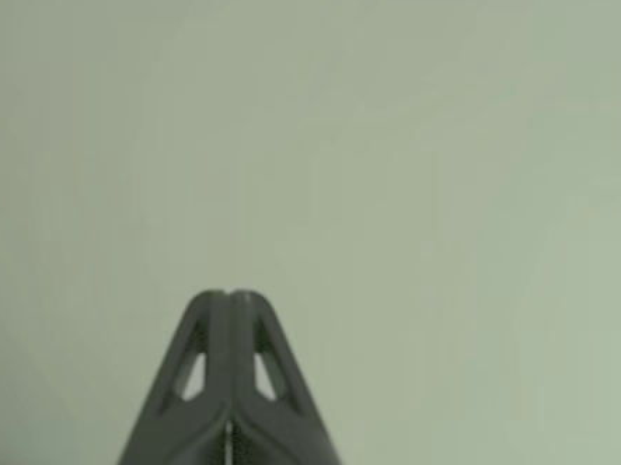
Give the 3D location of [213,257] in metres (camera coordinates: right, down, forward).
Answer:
(-0.093, 0.023, 0.678)

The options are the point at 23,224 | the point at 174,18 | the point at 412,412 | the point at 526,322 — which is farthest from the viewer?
the point at 412,412

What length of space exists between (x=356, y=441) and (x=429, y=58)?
46.8 cm

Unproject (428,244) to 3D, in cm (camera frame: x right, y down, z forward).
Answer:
(11.2, 1.1, 67.1)

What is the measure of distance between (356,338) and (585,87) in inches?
12.60

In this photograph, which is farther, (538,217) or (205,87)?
(538,217)

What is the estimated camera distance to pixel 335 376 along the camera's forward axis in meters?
0.77

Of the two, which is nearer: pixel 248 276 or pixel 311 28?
pixel 311 28

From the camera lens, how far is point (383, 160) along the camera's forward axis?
24.48 inches

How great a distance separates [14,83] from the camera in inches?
22.62

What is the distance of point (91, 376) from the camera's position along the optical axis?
0.77 meters

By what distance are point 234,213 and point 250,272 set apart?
0.07 meters

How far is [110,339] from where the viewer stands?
73.7 centimetres

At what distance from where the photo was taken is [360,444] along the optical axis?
2.722 ft

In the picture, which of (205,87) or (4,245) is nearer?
(205,87)

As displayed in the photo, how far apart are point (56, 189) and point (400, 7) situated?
0.34 metres

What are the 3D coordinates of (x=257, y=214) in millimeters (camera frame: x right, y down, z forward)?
(-48, -18, 653)

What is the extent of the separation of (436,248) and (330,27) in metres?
0.24

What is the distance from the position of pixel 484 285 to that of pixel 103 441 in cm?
49.6

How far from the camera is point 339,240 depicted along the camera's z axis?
0.67 metres

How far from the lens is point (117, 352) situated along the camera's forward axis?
746 millimetres

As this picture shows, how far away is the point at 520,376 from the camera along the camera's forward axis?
76.3cm

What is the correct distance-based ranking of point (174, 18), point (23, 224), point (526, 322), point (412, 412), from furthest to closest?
point (412, 412) → point (526, 322) → point (23, 224) → point (174, 18)
